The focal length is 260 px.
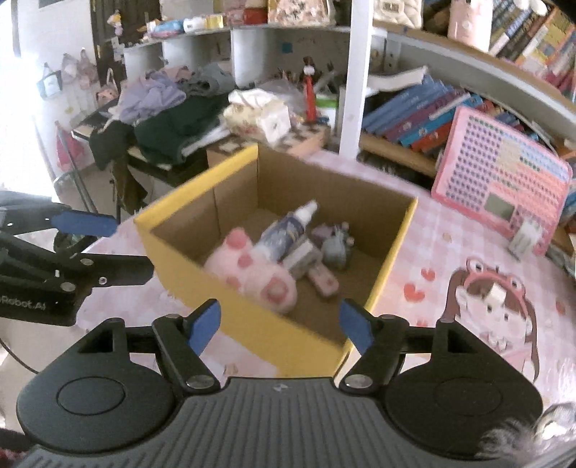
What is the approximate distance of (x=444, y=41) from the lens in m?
0.322

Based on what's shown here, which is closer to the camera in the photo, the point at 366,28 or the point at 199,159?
the point at 366,28

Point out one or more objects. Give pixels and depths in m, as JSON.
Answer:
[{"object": "yellow box", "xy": [274, 335], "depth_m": 0.200}, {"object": "soft plush", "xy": [252, 274], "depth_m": 0.268}]

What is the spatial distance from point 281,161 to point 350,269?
0.577 ft

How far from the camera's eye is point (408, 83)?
444mm

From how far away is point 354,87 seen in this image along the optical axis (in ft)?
1.580

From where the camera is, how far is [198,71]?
0.611m

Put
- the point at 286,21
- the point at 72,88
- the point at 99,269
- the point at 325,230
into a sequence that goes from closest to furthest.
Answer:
the point at 99,269, the point at 325,230, the point at 286,21, the point at 72,88

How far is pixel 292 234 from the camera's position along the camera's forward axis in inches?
12.77

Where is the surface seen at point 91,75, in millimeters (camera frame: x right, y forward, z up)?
(-1595, 1552, 1395)

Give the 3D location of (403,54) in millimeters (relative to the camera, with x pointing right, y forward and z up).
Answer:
(355, 570, 527)

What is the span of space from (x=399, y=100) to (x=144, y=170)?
632 millimetres

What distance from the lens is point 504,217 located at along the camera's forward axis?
1.328 feet

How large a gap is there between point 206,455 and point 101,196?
2.101 metres

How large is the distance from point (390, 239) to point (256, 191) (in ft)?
0.709

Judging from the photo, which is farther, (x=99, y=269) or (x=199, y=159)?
(x=199, y=159)

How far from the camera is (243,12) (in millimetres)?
550

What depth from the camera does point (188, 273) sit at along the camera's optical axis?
22.7 cm
